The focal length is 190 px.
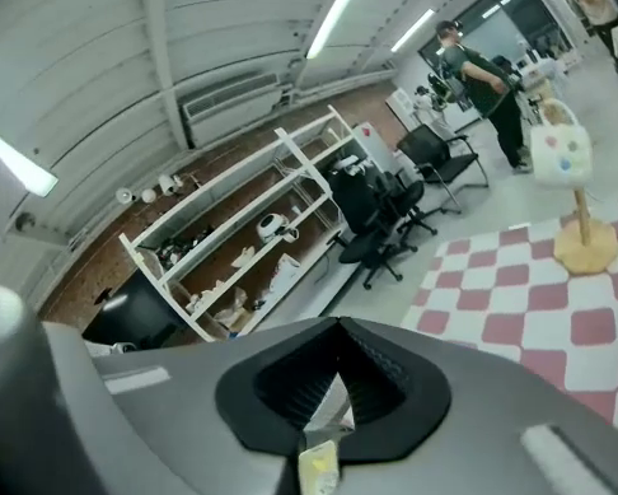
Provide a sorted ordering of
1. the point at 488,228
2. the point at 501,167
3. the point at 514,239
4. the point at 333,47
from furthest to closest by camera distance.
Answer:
the point at 333,47, the point at 501,167, the point at 488,228, the point at 514,239

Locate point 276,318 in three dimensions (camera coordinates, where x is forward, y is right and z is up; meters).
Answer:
(2.362, -0.412, -0.883)

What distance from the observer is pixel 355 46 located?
2343 mm

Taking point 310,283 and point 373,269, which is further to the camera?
point 310,283

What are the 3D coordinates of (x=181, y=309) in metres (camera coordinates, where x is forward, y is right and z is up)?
(1.574, -1.138, -0.564)

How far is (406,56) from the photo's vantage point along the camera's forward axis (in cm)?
305.6

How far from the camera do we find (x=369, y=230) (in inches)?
75.16

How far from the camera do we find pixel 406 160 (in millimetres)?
2882

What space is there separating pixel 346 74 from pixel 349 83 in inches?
27.23

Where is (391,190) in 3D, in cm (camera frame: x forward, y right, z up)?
(164.4, 77.1, 53.9)

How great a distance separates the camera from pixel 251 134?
2.54 metres

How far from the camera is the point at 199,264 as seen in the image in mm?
2198

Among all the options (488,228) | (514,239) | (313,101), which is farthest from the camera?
(313,101)

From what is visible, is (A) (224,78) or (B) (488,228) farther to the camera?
(A) (224,78)

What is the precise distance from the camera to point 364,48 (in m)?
2.53

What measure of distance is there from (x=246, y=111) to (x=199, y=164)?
923mm

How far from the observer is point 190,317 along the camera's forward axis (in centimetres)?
160.4

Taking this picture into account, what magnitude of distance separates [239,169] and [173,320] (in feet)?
5.69

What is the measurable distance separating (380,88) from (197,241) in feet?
17.56

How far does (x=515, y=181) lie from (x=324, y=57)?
11.071 ft

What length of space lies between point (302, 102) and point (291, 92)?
1.087 feet

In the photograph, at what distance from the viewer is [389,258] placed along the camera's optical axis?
2.06 m

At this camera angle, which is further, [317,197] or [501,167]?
[317,197]
